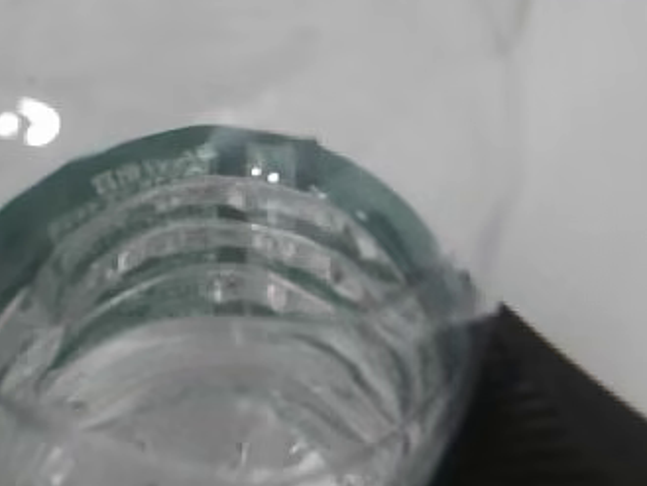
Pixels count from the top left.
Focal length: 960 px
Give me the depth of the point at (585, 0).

The camera is 31.4 centimetres from the point at (585, 0).

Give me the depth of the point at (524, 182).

The camera is 25.2 centimetres from the point at (524, 182).

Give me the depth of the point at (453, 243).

The camera is 23.8 centimetres from the point at (453, 243).

